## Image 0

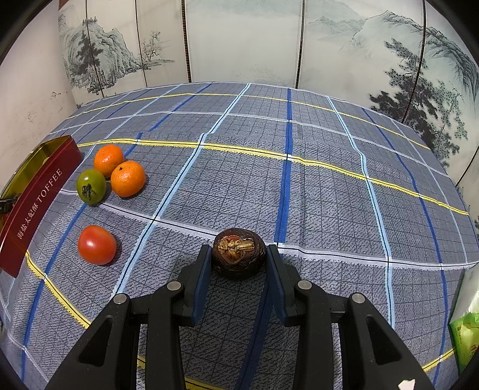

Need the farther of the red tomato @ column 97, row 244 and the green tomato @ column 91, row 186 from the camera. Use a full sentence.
For the red tomato @ column 97, row 244 versus the green tomato @ column 91, row 186, the deeper object is the green tomato.
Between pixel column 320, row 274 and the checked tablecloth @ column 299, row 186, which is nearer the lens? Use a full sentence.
Between pixel column 320, row 274 and the checked tablecloth @ column 299, row 186, the nearer to the camera turns out to be pixel column 320, row 274.
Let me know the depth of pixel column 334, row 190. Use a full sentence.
Pixel column 334, row 190 lies at roughly 0.166 metres from the camera.
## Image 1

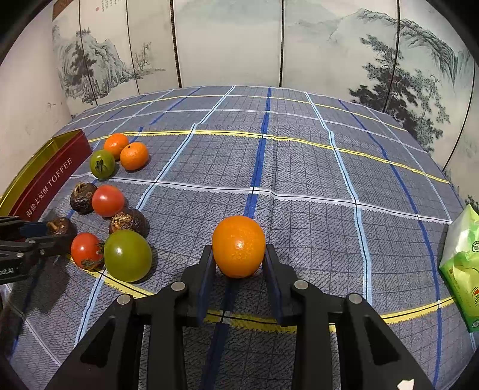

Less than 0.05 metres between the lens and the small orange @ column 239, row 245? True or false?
false
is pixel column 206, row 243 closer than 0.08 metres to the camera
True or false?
false
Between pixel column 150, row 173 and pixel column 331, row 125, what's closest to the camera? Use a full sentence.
Of pixel column 150, row 173 and pixel column 331, row 125, nearest the camera position is pixel column 150, row 173.
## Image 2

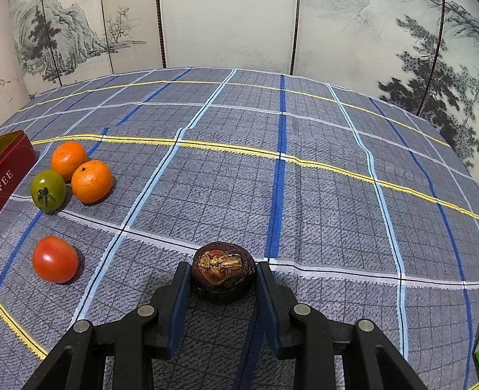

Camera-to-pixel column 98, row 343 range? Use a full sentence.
Along the camera's viewing axis, pixel column 98, row 343 is 0.053 metres out.
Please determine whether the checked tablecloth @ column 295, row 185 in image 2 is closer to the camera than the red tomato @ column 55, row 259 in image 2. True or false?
false
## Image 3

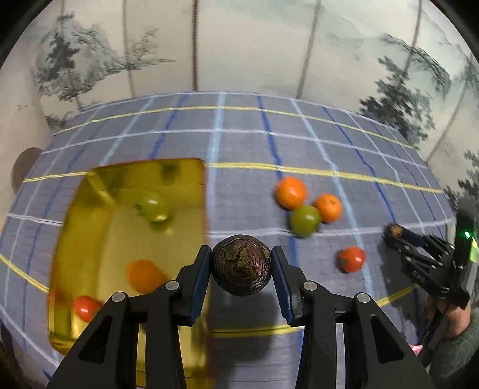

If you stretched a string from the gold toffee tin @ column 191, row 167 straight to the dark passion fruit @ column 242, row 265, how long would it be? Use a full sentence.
The distance separating the gold toffee tin @ column 191, row 167 and the dark passion fruit @ column 242, row 265 is roughly 0.154 metres.
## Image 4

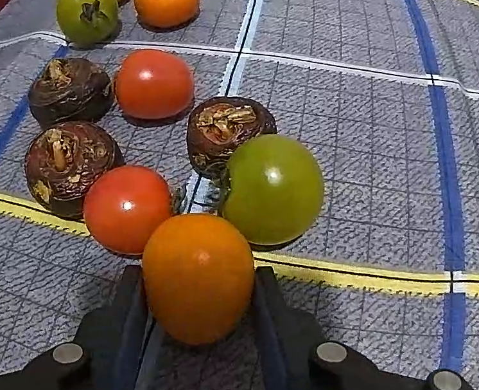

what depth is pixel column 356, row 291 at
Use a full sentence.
Pixel column 356, row 291 sits 0.133 metres from the camera.
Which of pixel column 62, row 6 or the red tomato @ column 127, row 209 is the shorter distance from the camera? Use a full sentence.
Of pixel column 62, row 6 and the red tomato @ column 127, row 209, the camera is closer to the red tomato @ column 127, row 209.
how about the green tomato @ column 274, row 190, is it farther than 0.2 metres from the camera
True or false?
false
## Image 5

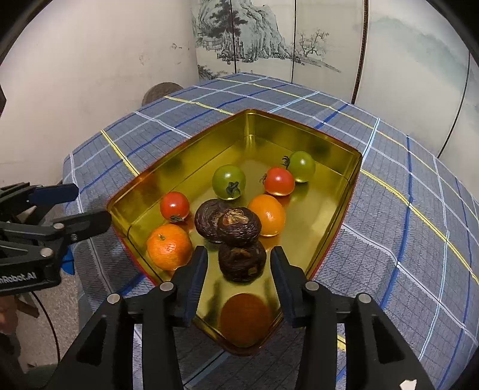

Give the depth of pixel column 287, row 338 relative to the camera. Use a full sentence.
The picture puts pixel column 287, row 338 at a depth of 0.113 metres.
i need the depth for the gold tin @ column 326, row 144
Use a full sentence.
The estimated depth of the gold tin @ column 326, row 144 from the camera is 0.208 metres.
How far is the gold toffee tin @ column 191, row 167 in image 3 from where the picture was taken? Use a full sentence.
The depth of the gold toffee tin @ column 191, row 167 in image 3 is 0.219 metres.
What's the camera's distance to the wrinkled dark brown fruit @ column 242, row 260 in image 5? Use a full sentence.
The camera sees the wrinkled dark brown fruit @ column 242, row 260 in image 5 at a depth of 0.135 metres.
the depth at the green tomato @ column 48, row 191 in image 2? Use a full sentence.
The range from the camera to the green tomato @ column 48, row 191 in image 2 is 0.131 metres.
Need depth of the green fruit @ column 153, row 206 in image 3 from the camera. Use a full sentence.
The distance from the camera to the green fruit @ column 153, row 206 in image 3 is 0.189 metres.
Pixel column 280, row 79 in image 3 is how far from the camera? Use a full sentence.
The camera sees pixel column 280, row 79 in image 3 at a depth of 0.699 metres.
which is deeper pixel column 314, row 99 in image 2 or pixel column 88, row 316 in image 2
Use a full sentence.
Of the pair pixel column 314, row 99 in image 2 and pixel column 88, row 316 in image 2, the one farther out is pixel column 314, row 99 in image 2.
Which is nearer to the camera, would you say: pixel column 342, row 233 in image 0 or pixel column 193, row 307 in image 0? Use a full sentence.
Between pixel column 193, row 307 in image 0 and pixel column 342, row 233 in image 0, the nearer to the camera turns out to be pixel column 193, row 307 in image 0.
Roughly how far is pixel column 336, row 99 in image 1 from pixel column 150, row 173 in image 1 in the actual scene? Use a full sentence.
The real-world distance between pixel column 336, row 99 in image 1 and pixel column 150, row 173 in image 1 is approximately 0.529 metres.
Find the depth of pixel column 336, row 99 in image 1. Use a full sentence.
From where the picture was taken, pixel column 336, row 99 in image 1 is about 0.423 metres away.
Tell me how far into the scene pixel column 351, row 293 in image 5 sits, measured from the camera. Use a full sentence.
The distance from the camera to pixel column 351, row 293 in image 5 comes out to 0.128 metres.
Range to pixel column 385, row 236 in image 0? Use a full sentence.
Pixel column 385, row 236 in image 0 has a depth from the camera of 0.130 metres.
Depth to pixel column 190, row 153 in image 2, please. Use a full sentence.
The camera sees pixel column 190, row 153 in image 2 at a depth of 0.204 metres.
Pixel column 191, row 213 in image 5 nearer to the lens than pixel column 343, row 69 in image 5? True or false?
true
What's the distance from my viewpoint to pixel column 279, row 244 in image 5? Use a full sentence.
From where the picture was taken, pixel column 279, row 244 in image 5 is about 0.169 metres away.
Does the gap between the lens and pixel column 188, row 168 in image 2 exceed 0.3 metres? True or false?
false
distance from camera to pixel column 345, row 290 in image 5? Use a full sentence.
Pixel column 345, row 290 in image 5 sits 0.132 metres from the camera.
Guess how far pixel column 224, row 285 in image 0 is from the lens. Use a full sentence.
From the look of it, pixel column 224, row 285 in image 0 is 0.113 metres from the camera.
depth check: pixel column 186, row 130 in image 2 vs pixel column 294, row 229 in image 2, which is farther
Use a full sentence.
When pixel column 186, row 130 in image 2 and pixel column 294, row 229 in image 2 are compared by camera distance, the farther is pixel column 186, row 130 in image 2.
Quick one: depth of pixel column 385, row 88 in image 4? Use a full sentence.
Pixel column 385, row 88 in image 4 is at a depth of 0.183 metres.
